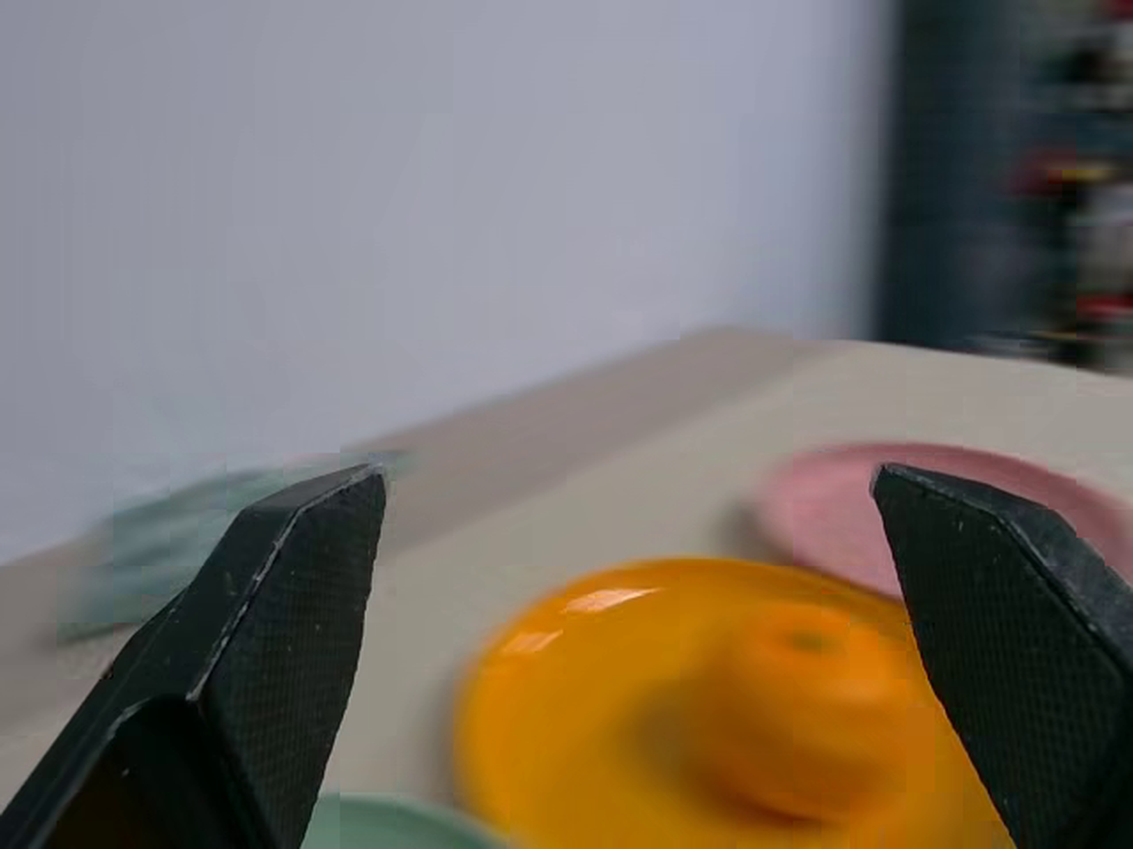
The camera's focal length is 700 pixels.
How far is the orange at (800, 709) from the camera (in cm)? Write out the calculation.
Physical span ≈ 6.8 cm
Opposite edges: (787, 814), (814, 605)
Span in the image = √((814 - 787)² + (814 - 605)²) = 211 px
Depth = focal length × physical span / span in the image = 700 × 6.8 / 211 = 22.6 cm
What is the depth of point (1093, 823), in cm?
6.1
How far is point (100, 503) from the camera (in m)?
0.485
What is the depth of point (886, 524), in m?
0.100
